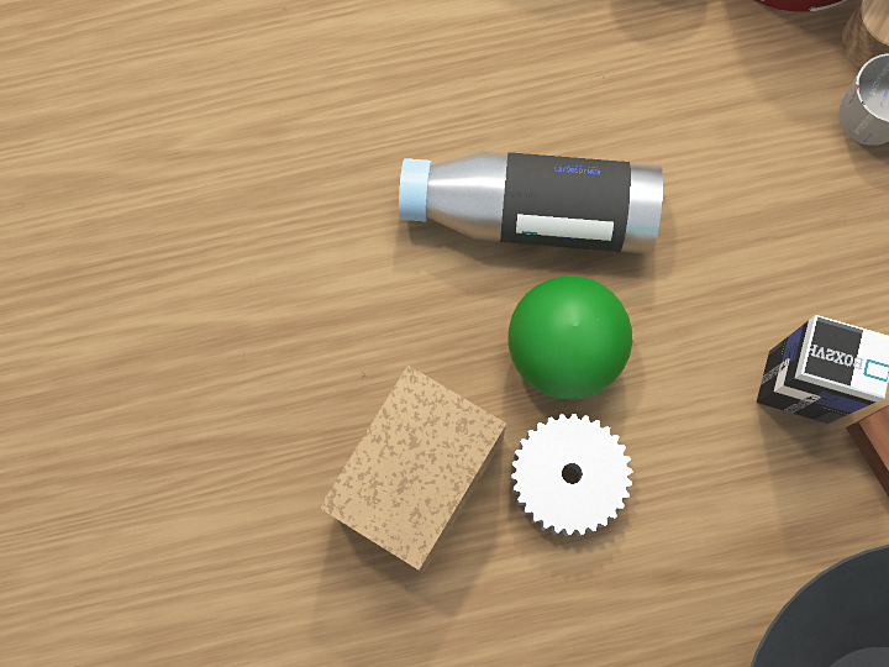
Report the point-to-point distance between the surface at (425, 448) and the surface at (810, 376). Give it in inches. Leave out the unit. 6.5
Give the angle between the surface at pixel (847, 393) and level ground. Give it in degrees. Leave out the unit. 89
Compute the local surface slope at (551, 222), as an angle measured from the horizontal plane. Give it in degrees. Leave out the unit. 49
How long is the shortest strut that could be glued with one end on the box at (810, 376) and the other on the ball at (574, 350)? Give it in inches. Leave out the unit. 2.6
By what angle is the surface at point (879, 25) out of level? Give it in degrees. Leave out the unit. 0
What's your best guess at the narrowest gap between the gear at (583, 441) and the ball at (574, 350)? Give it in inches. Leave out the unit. 0.3
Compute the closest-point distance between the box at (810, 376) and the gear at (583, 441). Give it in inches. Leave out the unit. 2.8
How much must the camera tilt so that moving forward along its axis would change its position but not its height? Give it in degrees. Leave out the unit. 77
